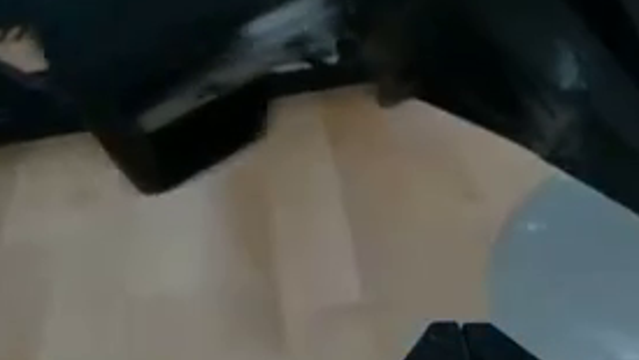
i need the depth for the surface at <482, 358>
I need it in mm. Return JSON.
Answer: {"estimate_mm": 89}
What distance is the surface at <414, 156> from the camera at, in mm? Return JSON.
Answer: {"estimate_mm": 492}
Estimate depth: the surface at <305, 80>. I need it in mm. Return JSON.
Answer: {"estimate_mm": 568}
